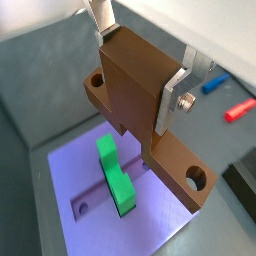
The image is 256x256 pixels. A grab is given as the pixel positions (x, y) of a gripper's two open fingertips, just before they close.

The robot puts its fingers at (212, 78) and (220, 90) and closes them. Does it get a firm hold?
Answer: Yes

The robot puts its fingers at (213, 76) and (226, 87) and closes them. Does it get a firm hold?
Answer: Yes

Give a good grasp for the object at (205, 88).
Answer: [[206, 81], [218, 92]]

